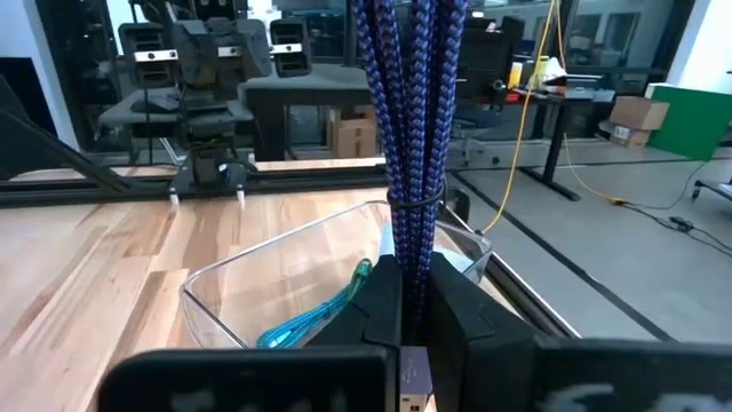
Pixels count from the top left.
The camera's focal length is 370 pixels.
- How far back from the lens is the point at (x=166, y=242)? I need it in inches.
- 20.1 inches.
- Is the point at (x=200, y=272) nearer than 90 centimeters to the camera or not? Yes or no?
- Yes.
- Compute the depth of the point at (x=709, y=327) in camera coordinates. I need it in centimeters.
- 169.5 centimeters.
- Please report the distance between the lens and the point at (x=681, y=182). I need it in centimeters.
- 339.9 centimeters.
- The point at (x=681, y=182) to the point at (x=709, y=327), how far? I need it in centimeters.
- 228.1 centimeters.
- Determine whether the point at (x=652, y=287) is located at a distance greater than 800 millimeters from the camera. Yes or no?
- Yes.
